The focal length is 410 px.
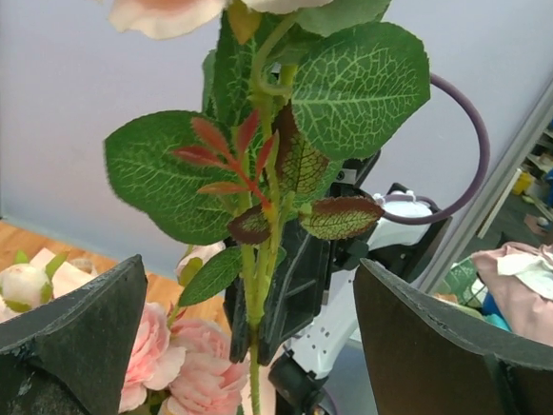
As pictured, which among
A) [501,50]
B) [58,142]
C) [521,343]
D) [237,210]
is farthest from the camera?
[58,142]

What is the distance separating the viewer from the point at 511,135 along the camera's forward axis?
2.568 ft

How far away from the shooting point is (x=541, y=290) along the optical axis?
968 mm

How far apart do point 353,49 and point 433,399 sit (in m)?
0.089

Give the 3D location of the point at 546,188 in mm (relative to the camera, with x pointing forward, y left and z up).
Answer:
(4706, -2988, 203)

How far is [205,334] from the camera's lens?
241 millimetres

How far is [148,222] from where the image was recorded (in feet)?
3.101

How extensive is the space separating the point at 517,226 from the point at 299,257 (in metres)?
4.739

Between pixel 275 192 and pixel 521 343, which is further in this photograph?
pixel 275 192

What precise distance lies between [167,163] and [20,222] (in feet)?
3.466

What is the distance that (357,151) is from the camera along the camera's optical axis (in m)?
0.129

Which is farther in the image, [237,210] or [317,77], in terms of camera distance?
[237,210]

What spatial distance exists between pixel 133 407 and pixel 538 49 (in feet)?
2.672

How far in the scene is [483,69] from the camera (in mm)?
737

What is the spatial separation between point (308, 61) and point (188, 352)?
0.587 feet

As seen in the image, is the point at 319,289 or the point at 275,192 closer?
the point at 275,192

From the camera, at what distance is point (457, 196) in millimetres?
841

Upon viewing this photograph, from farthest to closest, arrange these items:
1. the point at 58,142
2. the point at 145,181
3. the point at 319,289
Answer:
the point at 58,142 > the point at 319,289 > the point at 145,181

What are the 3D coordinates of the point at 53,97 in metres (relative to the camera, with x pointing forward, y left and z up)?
(0.830, 0.464, 0.229)

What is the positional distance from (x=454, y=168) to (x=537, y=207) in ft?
15.577

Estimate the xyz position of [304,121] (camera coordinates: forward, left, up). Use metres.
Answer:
(0.118, -0.008, 0.024)

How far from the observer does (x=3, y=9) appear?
2.494ft

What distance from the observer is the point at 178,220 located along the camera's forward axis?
12.4 centimetres
